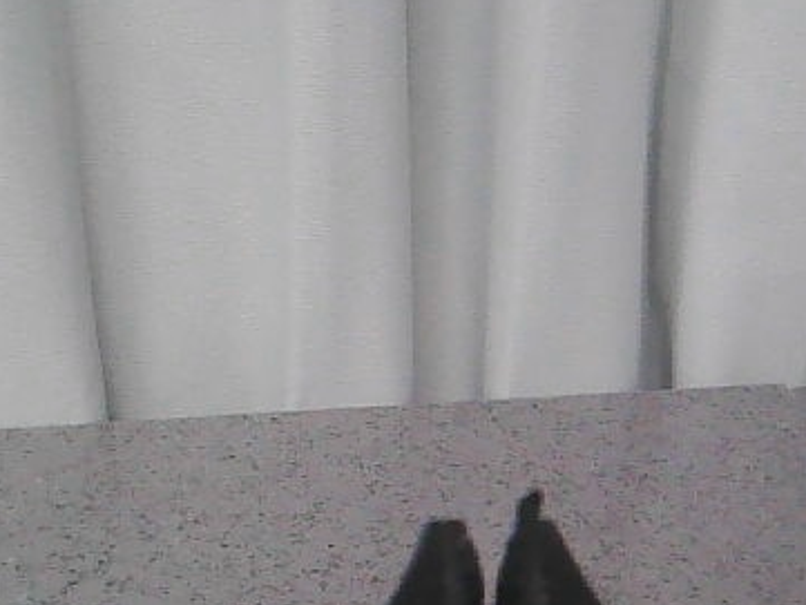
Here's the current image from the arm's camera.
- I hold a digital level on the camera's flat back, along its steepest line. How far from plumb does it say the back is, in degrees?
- 25°
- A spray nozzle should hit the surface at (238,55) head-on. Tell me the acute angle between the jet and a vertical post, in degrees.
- 90°
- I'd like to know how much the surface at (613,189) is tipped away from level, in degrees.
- 88°
